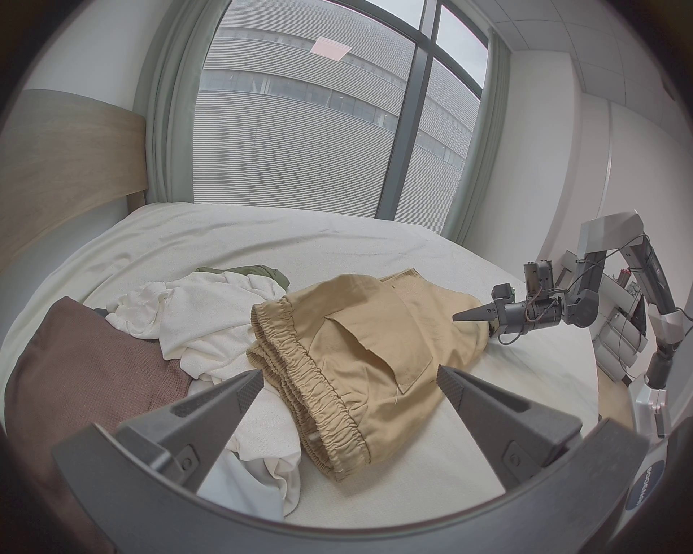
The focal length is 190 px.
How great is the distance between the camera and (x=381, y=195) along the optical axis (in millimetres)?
1406

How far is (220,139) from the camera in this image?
2.455 feet

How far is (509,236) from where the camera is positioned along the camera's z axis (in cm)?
138.5

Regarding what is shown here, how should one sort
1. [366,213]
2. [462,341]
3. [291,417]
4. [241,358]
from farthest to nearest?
[366,213]
[462,341]
[241,358]
[291,417]

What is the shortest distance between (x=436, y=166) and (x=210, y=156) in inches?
64.33

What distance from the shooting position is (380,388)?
152 millimetres

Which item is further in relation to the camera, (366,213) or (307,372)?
(366,213)

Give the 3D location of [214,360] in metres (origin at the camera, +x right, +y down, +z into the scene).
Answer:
(-0.118, 0.074, 0.136)

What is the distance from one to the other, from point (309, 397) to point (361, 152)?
142.5 centimetres

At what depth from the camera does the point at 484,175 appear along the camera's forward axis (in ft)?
4.529

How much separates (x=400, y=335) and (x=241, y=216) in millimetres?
740

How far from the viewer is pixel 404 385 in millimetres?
155

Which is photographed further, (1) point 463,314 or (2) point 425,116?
(2) point 425,116

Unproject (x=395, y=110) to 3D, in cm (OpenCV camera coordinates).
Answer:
(36.5, -125.4, 108.0)

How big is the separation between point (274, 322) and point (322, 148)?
123.5 cm

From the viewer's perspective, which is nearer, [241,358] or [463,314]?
[241,358]

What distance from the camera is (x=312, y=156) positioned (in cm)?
103.2

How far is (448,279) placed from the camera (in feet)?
1.822

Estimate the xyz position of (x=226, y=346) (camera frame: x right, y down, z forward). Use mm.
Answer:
(-112, 64, 149)

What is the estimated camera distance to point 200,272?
272 mm

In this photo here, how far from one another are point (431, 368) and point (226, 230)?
24.54 inches

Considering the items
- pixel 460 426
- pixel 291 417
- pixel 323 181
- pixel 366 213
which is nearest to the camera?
pixel 291 417

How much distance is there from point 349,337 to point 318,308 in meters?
0.045
